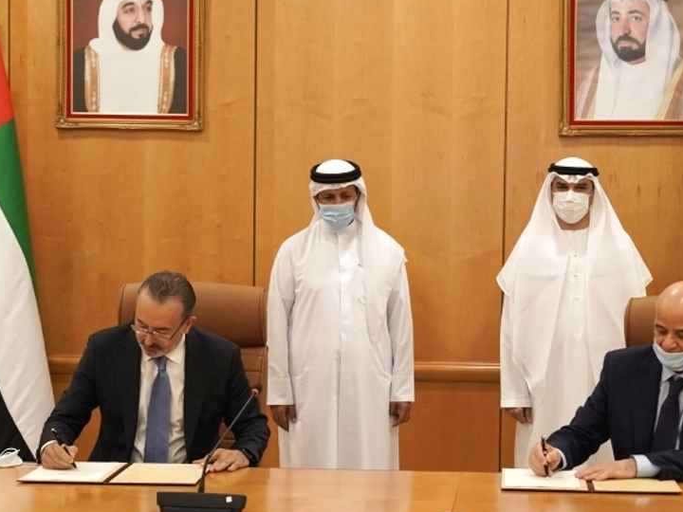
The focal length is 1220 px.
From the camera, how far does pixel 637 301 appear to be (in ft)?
12.2

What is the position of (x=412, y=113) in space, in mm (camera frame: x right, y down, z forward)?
(300, -606, 5148)

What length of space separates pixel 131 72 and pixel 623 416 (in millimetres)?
2769

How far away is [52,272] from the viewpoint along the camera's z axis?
5.35m

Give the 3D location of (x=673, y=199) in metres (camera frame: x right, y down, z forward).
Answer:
(1.39, -0.24, 5.03)

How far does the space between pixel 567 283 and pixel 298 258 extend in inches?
40.6

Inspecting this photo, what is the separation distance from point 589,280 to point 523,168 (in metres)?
0.73

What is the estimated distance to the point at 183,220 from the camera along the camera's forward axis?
5289mm

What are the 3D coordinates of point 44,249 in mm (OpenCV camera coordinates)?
(-1292, -27, 5339)

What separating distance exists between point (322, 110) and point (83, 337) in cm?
144

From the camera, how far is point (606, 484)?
119 inches

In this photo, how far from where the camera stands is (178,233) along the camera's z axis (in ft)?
17.4

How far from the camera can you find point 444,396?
204 inches

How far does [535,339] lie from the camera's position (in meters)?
4.60

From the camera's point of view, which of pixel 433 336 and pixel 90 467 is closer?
pixel 90 467

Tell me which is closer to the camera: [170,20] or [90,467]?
[90,467]

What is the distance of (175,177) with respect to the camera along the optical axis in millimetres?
5277

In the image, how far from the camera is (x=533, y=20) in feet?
16.6

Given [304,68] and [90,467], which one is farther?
[304,68]

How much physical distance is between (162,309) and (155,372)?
0.27m

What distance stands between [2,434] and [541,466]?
258 centimetres
